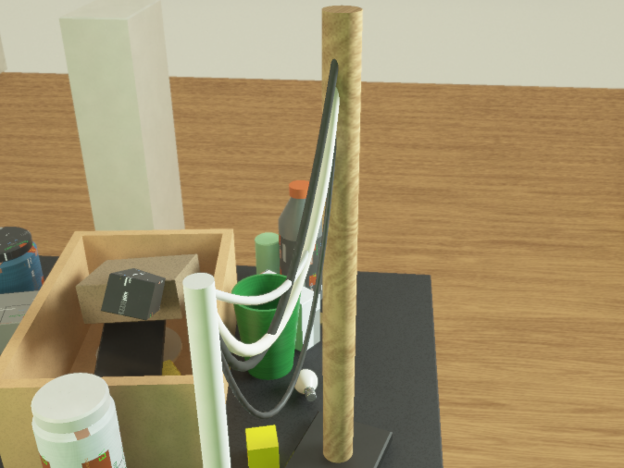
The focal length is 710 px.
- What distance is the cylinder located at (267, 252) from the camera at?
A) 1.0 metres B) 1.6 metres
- A
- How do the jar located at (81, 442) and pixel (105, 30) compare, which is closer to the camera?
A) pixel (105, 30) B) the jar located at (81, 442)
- B
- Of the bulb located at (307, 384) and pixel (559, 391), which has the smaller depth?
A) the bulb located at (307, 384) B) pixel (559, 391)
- A
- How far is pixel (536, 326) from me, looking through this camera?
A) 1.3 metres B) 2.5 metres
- B
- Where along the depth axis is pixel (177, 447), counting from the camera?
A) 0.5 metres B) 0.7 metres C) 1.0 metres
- B
